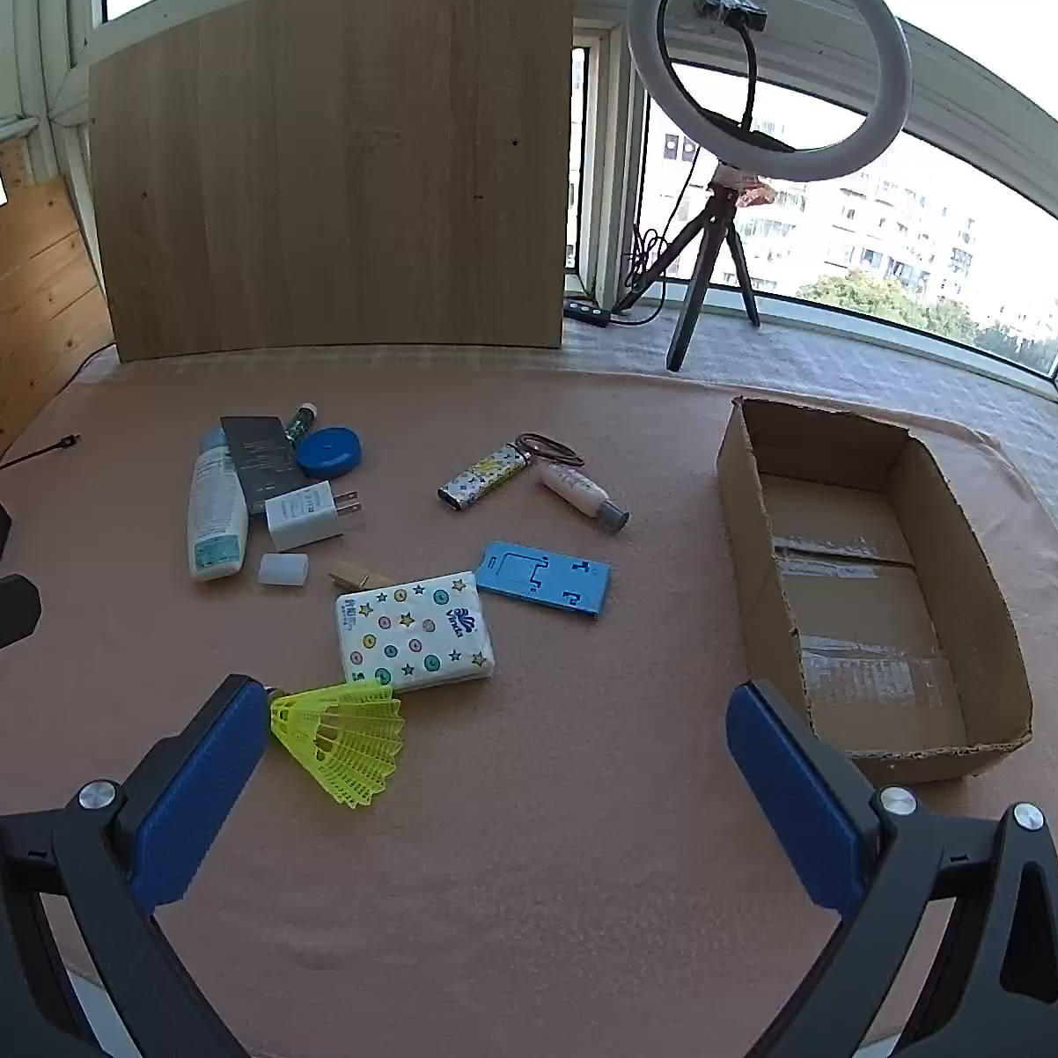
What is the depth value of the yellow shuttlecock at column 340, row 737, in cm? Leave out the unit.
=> 25.3
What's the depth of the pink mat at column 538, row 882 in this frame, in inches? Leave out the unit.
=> 8.1
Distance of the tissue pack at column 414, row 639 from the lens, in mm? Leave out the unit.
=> 265
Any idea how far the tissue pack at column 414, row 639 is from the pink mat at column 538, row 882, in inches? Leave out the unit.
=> 5.3
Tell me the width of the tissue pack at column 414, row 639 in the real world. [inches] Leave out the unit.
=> 3.0
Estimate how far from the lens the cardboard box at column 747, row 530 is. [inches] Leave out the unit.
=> 11.9
